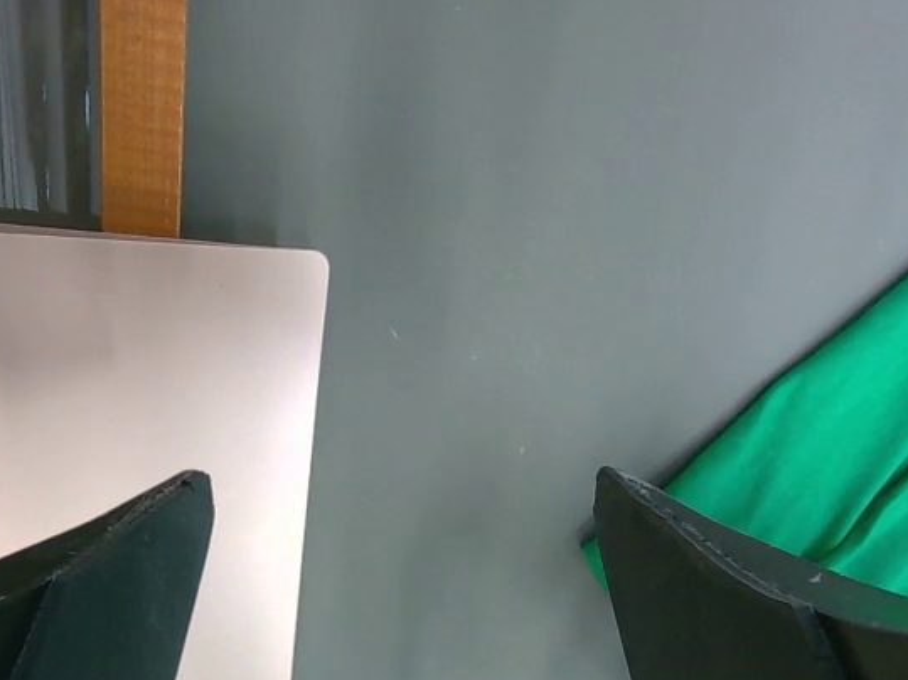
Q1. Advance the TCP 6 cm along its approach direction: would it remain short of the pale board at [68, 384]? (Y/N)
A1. N.

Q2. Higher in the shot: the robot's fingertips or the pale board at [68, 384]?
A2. The pale board at [68, 384].

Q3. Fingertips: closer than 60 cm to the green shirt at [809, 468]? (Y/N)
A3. Y.

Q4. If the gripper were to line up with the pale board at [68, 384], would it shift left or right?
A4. left

